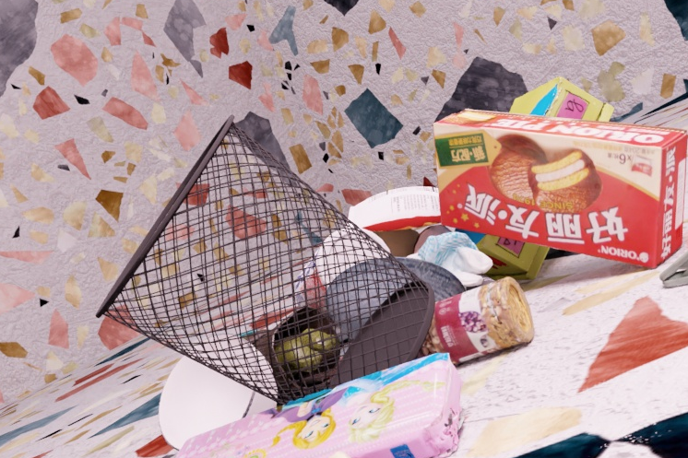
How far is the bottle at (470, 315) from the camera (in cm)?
71.2
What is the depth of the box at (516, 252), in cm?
97.4
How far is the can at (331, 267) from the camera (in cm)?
88.8
